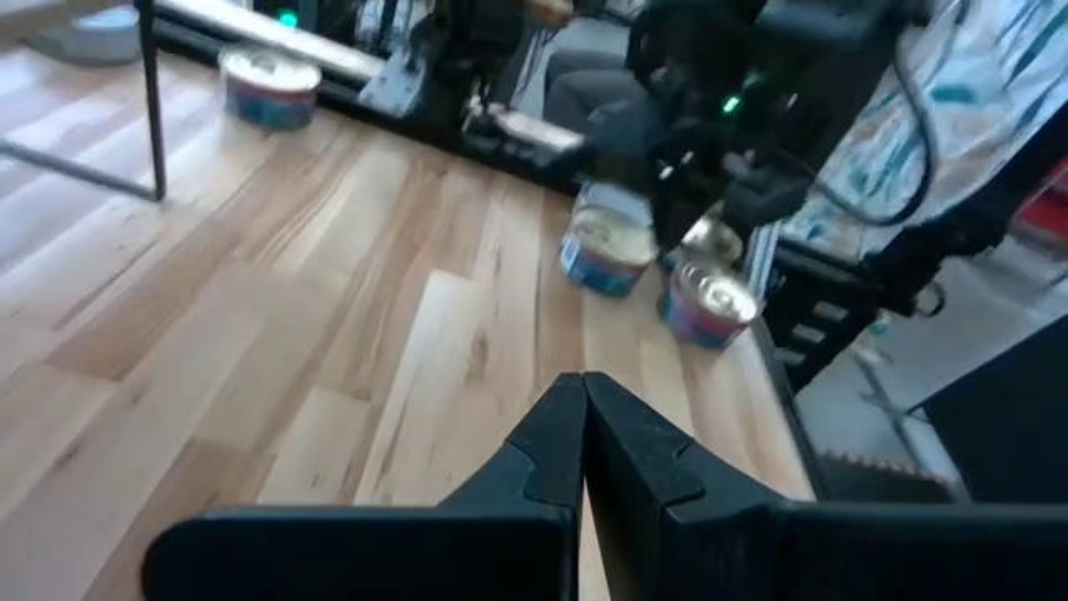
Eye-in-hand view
Prompt: Asked which side of the blue-labelled can at [272, 80] the gold-lidded can at [710, 308] is on, which answer would be the truth, right or left?
[A] right
[B] left
Response: [A]

Prompt: The gripper is over the blue-labelled can at [272, 80] and must go to the gold-lidded can at [710, 308]. Which way across the image should it move, left or right?
[A] right
[B] left
Response: [A]

